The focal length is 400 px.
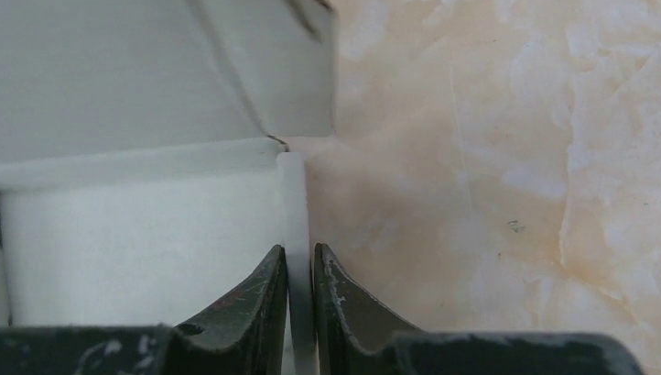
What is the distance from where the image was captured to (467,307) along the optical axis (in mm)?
156

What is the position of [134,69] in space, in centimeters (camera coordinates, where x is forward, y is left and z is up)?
(14.6, 7.4, 4.4)

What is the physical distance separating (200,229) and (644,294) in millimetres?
174

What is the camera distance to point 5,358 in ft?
0.099

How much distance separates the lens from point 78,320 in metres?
0.150

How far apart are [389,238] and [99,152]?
0.116 metres

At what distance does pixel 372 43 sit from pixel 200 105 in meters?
0.070

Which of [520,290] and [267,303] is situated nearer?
[267,303]

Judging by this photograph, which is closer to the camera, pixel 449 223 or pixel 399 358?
pixel 399 358

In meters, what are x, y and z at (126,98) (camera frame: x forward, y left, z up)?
(0.146, 0.077, 0.033)

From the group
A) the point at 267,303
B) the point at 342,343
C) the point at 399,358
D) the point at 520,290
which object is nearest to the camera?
the point at 399,358

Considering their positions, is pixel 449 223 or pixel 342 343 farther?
pixel 449 223

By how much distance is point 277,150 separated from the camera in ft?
0.489

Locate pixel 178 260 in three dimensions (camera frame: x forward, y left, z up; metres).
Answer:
(0.150, 0.059, -0.028)

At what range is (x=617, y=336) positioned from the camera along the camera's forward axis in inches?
6.20

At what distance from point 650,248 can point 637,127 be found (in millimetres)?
47

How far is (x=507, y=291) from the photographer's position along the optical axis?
0.514ft

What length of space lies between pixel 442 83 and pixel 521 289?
0.086 meters

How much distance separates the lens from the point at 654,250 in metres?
0.158

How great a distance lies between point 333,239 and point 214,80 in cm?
7.6

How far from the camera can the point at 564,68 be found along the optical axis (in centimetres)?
15.7

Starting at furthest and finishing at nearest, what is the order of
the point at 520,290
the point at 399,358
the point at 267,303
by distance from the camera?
the point at 520,290 > the point at 267,303 > the point at 399,358

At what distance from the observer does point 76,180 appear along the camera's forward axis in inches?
5.79
